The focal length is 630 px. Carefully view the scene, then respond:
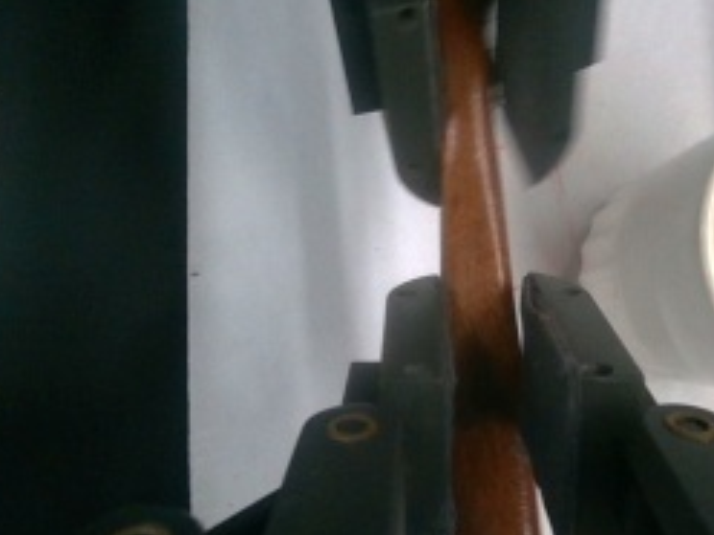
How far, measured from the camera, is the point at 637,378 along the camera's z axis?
0.228 ft

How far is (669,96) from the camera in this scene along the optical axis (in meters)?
0.192

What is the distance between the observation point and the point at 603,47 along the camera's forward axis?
0.634ft

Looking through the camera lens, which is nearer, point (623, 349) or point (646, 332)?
point (623, 349)

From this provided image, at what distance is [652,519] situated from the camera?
6.3 cm

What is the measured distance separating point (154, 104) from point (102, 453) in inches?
3.94

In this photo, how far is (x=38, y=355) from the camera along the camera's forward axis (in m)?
0.196

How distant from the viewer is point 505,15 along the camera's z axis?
0.107 metres

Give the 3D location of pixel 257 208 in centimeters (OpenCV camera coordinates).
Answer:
(-2.7, -1.6, 18.1)

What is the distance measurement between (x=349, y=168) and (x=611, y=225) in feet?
0.247

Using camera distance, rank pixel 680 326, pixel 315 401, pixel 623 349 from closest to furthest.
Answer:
pixel 623 349 < pixel 680 326 < pixel 315 401

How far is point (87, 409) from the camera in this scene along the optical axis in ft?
0.609

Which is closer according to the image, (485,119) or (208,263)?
(485,119)

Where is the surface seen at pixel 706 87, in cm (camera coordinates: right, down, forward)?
(11.3, -5.9, 19.3)

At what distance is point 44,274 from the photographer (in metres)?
0.199

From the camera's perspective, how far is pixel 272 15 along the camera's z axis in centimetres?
18.8

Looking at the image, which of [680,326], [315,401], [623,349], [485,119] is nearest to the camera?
[623,349]

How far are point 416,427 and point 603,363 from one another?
0.024m

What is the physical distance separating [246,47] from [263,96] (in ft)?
0.050

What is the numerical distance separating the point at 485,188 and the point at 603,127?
4.56 inches

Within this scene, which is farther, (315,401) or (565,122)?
(315,401)

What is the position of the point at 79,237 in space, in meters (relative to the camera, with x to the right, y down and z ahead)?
(-0.081, -0.009, 0.196)

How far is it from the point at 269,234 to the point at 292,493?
0.412 feet
